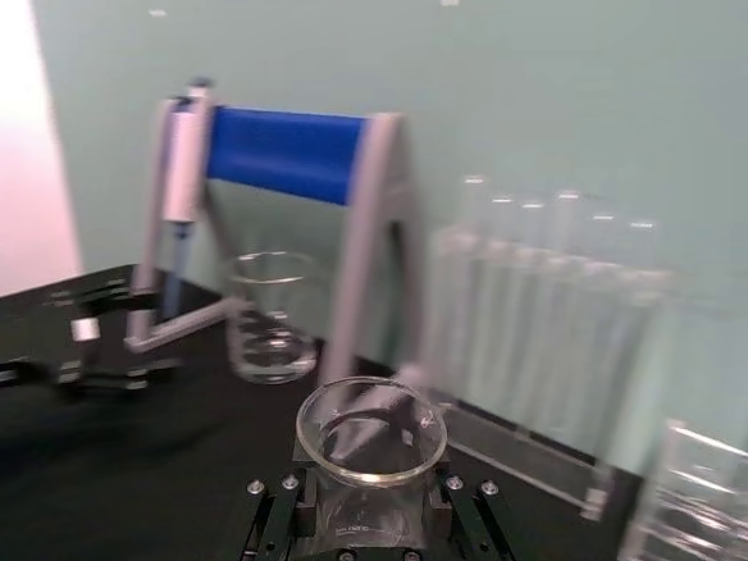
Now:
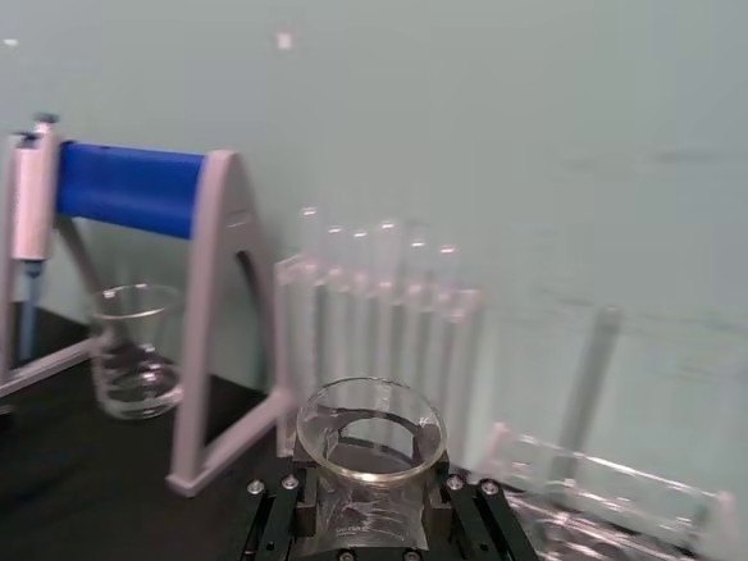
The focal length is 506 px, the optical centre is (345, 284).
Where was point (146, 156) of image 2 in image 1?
[302, 120]
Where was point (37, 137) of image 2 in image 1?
[193, 101]
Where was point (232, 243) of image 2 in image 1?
[388, 211]
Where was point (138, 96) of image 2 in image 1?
[283, 62]
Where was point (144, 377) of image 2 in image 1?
[272, 343]
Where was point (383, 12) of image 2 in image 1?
out of view
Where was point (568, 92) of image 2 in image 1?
out of view
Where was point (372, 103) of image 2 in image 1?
[549, 62]
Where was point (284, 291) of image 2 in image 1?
[439, 263]
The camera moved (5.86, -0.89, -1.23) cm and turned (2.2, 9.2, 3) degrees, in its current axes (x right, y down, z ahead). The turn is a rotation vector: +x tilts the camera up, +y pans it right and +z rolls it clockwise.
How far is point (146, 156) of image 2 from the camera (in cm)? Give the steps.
Same point in image 1: (302, 120)
Lens distortion: small
Without the rotation = (302, 120) rotated by (-2.2, -9.2, -3) degrees = (211, 142)
Shift in x = 211 - 146 = 65 px
Pixels from centre = 211 - 345 = -134 px
Depth = (focal length × move right - pixels from centre × move ahead) / shift = (506 × 5.86 - (-134) × (-1.23)) / 65 = (2965.16 - 164.82) / 65 = 2800.34 / 65 = 43.1 cm
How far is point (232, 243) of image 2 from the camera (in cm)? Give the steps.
Same point in image 1: (388, 211)
Lens distortion: small
Without the rotation = (388, 211) rotated by (-2.2, -9.2, -3) degrees = (303, 231)
Shift in x = 303 - 232 = 71 px
Pixels from centre = 303 - 345 = -42 px
Depth = (focal length × move right - pixels from centre × move ahead) / shift = (506 × 5.86 - (-42) × (-1.23)) / 71 = (2965.16 - 51.66) / 71 = 2913.5 / 71 = 41.0 cm
